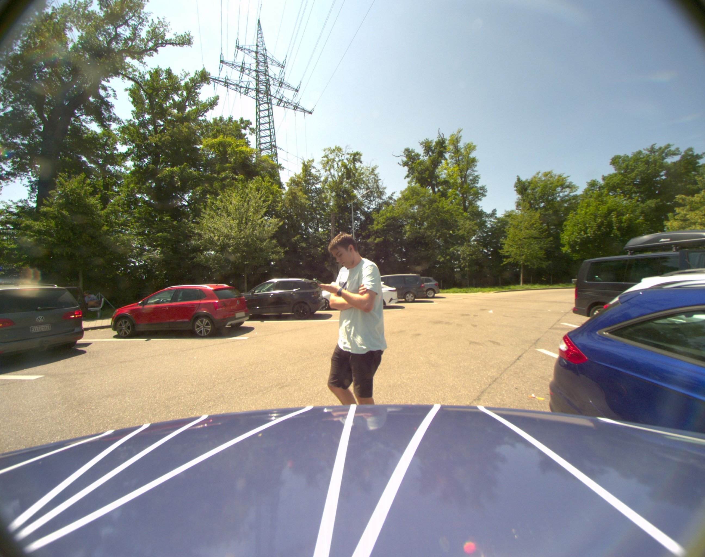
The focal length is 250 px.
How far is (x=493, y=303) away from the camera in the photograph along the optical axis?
14.0m

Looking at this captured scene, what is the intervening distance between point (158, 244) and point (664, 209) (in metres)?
78.1

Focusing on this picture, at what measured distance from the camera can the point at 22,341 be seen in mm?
4943

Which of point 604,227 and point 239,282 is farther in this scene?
point 604,227

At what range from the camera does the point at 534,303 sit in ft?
44.0

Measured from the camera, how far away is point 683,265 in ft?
14.4

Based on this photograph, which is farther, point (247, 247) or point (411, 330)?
point (247, 247)

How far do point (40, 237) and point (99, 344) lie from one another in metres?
9.16

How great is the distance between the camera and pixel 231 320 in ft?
23.5

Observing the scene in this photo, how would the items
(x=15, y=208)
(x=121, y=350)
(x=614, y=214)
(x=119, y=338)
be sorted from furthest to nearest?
(x=614, y=214), (x=15, y=208), (x=119, y=338), (x=121, y=350)

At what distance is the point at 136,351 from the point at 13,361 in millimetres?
1832

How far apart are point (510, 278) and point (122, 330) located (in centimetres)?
3972

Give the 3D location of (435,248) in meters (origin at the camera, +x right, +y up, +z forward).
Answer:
(9.19, 3.68, 27.96)

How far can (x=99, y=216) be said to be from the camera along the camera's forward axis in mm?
12995

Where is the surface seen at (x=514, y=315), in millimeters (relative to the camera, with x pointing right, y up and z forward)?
(6392, -1371, 9870)

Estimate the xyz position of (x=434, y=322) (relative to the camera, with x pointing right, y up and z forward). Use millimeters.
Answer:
(2866, -1469, 8845)

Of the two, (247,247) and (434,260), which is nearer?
(247,247)

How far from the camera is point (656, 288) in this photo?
3.48 m

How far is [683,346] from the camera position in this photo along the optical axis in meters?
1.29

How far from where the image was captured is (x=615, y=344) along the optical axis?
5.24 ft

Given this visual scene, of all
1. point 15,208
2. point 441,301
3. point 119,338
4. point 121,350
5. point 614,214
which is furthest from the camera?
point 614,214

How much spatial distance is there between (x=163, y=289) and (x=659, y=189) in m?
76.6

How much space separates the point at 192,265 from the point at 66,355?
1601 centimetres
